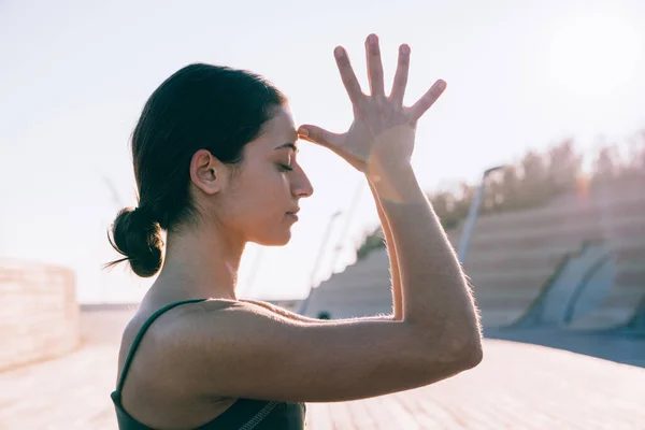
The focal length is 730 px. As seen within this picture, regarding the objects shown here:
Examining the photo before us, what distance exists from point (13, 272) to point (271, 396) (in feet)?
55.8

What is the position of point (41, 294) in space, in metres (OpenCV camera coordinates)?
(-7.68, 2.16, 20.00)

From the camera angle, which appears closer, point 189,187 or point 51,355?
point 189,187

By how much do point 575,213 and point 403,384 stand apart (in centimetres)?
3727

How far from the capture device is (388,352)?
56.8 inches

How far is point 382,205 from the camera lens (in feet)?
5.14

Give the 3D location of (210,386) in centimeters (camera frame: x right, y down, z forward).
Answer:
(-23, 35, 148)

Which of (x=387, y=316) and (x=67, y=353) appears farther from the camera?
(x=67, y=353)

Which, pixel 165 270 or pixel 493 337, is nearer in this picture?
pixel 165 270

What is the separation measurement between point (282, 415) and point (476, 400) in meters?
9.19

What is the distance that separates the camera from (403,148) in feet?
5.16

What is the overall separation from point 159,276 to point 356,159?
54 centimetres

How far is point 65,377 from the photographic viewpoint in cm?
1508

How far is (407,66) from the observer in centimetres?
161

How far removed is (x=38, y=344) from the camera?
19.3m

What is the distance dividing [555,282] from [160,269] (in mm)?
35763

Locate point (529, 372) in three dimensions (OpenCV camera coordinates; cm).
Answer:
(399, 304, 1413)

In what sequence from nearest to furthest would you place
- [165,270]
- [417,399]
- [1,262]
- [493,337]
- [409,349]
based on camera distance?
[409,349] < [165,270] < [417,399] < [1,262] < [493,337]

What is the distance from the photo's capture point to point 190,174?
171 centimetres

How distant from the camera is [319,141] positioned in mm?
1739

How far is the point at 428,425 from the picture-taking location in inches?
317

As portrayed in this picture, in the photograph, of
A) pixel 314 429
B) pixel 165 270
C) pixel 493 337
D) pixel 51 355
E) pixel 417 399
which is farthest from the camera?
pixel 493 337

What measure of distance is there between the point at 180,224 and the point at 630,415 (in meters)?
8.42
